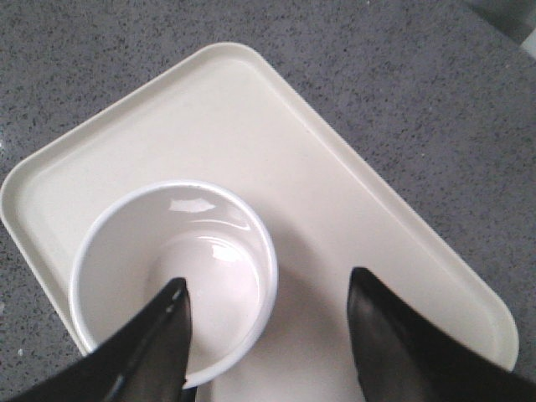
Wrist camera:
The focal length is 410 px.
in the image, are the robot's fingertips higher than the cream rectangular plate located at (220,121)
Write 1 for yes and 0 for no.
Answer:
0
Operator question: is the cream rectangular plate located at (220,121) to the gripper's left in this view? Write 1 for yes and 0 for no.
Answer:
1
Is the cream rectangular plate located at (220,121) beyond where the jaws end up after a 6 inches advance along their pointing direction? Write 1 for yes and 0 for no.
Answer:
1
